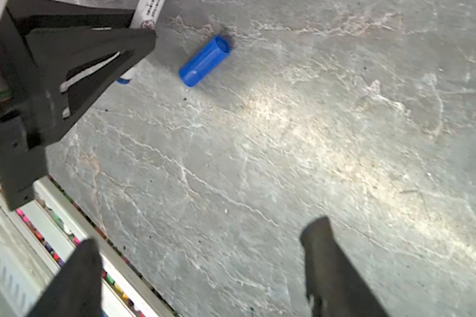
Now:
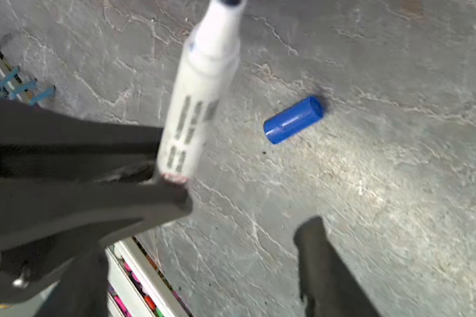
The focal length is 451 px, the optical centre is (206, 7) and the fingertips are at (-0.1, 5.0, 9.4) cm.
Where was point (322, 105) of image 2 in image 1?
[228, 43]
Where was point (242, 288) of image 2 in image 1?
[178, 232]
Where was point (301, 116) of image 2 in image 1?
[212, 56]
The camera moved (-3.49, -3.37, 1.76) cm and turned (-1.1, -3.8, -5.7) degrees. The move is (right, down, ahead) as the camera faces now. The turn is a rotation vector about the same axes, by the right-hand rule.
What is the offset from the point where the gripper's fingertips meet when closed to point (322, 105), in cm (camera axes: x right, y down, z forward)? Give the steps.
Same point in image 1: (228, 43)
Lens distortion: small
Without the rotation = (228, 43) rotated by (1.1, 3.8, 5.7) degrees = (255, 38)
Shift in x = 255 − 322 = -67 px
Pixels from centre = 255 − 206 = 49 px
Depth = (focal length × move right − pixels from centre × move ahead) ÷ shift = (451 × (-3.49) − 49 × 1.76) ÷ (-67) = (-1573.99 − 86.24) ÷ (-67) = -1660.23 ÷ (-67) = 24.8 cm
Right of the camera ≈ 6.4 cm
Down from the camera ≈ 5.1 cm
Offset = (right, down, depth) − fingertips = (6.4, 5.1, 24.8) − (-0.1, 5.0, 9.4) = (6.5, 0.1, 15.4) cm
Between the fingers? no
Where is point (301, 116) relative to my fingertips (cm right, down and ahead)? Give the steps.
Same point in image 1: (212, 56)
Lens distortion: small
Without the rotation = (212, 56) rotated by (1.1, 3.8, 5.7) degrees = (237, 49)
Shift in y = 49 − 116 = -67 px
Pixels from centre = 49 − 7 = 42 px
Depth = (focal length × move down − pixels from centre × move ahead) ÷ shift = (451 × (-3.37) − 42 × 1.76) ÷ (-67) = (-1519.87 − 73.92) ÷ (-67) = -1593.79 ÷ (-67) = 23.8 cm
Right of the camera ≈ 5.0 cm
Down from the camera ≈ 5.4 cm
Offset = (right, down, depth) − fingertips = (5.0, 5.4, 23.8) − (-0.1, 5.0, 9.4) = (5.1, 0.4, 14.4) cm
Between the fingers? no
